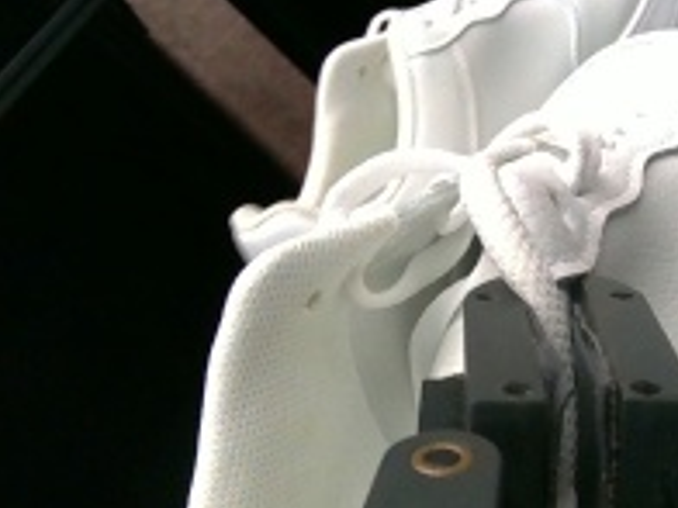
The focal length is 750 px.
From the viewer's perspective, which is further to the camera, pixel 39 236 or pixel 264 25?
pixel 264 25

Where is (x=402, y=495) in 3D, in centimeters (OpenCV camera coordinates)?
(0.6, 2.2, 6.7)

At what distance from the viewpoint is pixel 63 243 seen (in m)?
1.257

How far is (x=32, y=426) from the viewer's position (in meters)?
1.221

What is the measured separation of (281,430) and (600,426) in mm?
68

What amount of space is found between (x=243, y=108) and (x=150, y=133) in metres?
0.230

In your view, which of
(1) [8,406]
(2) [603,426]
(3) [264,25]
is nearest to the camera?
(2) [603,426]

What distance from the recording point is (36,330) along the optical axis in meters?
1.226

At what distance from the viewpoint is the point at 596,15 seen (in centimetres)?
27.3

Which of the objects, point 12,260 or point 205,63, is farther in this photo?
point 205,63

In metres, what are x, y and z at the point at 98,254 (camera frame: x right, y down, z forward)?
(-0.371, 0.002, 1.288)

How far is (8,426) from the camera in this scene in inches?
47.34

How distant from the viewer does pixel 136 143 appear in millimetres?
1355

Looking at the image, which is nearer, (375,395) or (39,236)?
(375,395)

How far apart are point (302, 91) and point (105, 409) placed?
2.276 ft

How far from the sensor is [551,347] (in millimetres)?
107

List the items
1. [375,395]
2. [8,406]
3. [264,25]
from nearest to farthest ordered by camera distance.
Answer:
[375,395] → [8,406] → [264,25]

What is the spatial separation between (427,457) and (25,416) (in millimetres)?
1253

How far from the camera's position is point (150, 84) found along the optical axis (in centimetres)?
138.9

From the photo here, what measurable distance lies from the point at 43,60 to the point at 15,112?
0.087 meters

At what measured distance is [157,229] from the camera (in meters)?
1.357

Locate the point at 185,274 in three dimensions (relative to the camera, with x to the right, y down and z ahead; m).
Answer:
(-0.257, 0.038, 1.375)

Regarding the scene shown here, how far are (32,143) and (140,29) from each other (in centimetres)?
30.2
